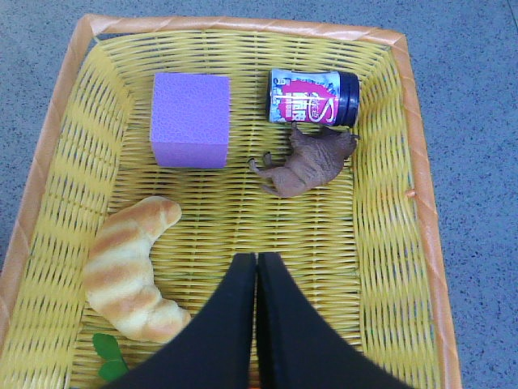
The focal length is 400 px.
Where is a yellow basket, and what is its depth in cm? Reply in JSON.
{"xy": [357, 239], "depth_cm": 34.0}
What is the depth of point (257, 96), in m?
0.384
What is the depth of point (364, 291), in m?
0.322
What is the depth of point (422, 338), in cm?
27.1
